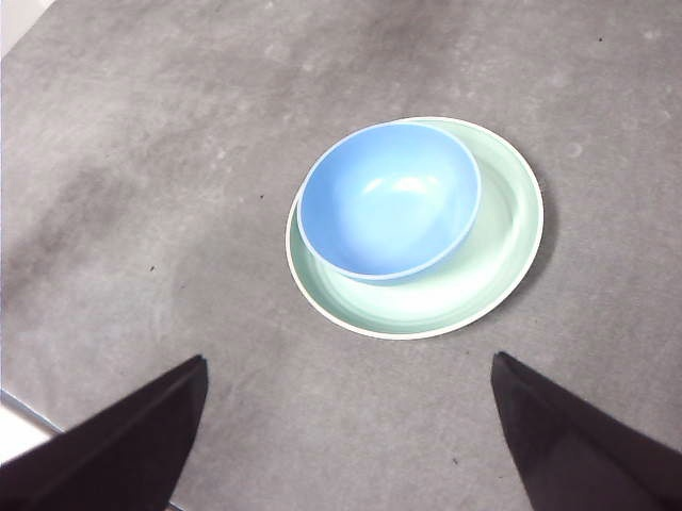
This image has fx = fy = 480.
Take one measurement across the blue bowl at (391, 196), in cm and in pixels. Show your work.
Real span: about 13.5 cm
Opposite edges: (299, 200), (478, 200)
Span in the image = 478 - 299 = 179 px
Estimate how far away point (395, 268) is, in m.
0.382
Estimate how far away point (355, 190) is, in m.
0.420
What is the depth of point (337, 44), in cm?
53.4
